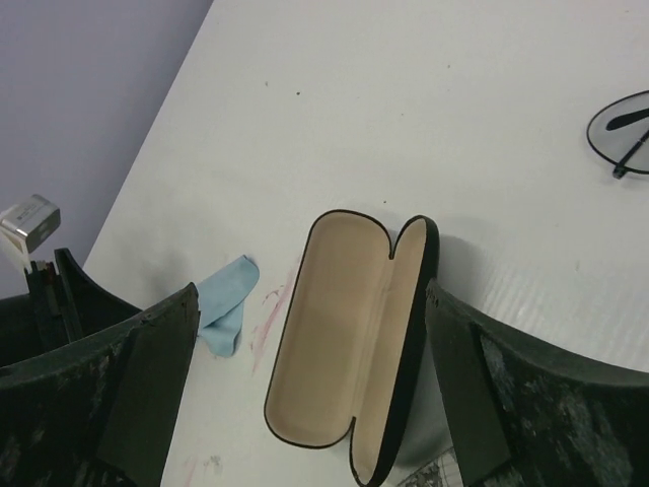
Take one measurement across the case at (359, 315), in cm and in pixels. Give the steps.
Physical size ≈ 14.8 cm
Edges: (327, 446), (382, 227)
Apparent size = sqrt((382 - 327)^2 + (446 - 227)^2) = 226 px
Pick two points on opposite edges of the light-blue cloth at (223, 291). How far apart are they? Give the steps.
Physical size ≈ 8.1 cm
Edges: (207, 344), (234, 260)
Apparent size = sqrt((234 - 207)^2 + (344 - 260)^2) = 88 px
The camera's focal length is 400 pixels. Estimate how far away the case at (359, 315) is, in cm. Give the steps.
Depth = focal length * physical size / apparent size = 400 * 14.8 / 226 = 26.2 cm
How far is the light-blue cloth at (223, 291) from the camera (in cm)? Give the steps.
Depth = focal length * physical size / apparent size = 400 * 8.1 / 88 = 36.8 cm
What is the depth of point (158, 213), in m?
0.504
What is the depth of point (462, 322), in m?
0.109
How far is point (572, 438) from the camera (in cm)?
6.1
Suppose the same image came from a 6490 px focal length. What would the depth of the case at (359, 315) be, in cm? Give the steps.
Depth = focal length * physical size / apparent size = 6490 * 14.8 / 226 = 425.0 cm
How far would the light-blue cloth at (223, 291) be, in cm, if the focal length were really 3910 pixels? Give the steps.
Depth = focal length * physical size / apparent size = 3910 * 8.1 / 88 = 359.9 cm
